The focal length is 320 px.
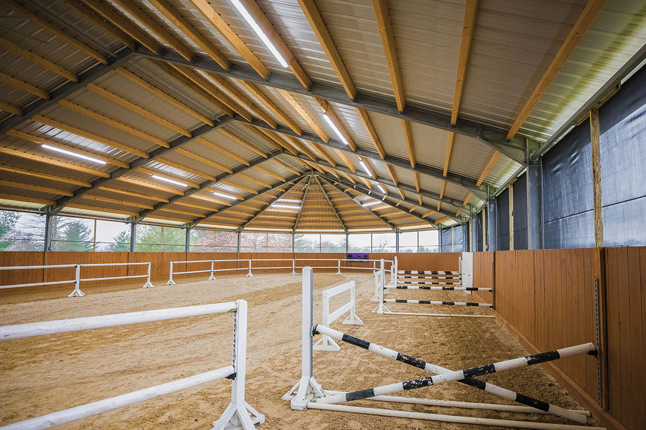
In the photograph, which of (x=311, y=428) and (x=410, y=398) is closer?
(x=311, y=428)

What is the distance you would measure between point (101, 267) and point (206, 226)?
7.58 meters

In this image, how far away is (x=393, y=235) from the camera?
26.0 metres

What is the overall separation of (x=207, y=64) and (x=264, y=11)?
3.13 meters

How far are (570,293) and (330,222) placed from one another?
21.2 meters

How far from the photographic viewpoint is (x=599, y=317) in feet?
9.25

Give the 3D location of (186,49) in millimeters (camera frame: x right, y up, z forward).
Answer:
(-3138, 3794, 7473)

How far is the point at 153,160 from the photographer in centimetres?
1288

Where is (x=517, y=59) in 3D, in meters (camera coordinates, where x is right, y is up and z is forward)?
(2.55, 2.04, 4.29)

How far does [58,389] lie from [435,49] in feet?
20.3

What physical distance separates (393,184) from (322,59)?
28.1 feet

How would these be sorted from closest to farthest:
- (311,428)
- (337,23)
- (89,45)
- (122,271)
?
1. (311,428)
2. (337,23)
3. (89,45)
4. (122,271)

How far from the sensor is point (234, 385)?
2486mm

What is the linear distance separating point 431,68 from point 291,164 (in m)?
13.3

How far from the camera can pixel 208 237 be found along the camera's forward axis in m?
31.2

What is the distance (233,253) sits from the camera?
21873mm

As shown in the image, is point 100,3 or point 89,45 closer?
point 100,3

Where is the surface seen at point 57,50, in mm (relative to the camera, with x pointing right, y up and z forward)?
(-6165, 3806, 7529)

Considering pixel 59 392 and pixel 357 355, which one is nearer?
pixel 59 392

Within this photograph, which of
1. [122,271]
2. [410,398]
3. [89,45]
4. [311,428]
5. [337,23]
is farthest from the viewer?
[122,271]

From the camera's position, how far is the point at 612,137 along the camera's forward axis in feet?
13.6

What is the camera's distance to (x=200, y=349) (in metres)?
4.75

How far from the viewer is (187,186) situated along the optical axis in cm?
1652
